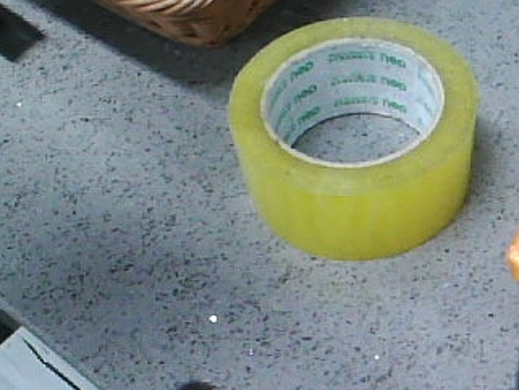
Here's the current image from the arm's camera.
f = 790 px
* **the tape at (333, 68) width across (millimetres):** 103
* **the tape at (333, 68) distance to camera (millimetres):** 391
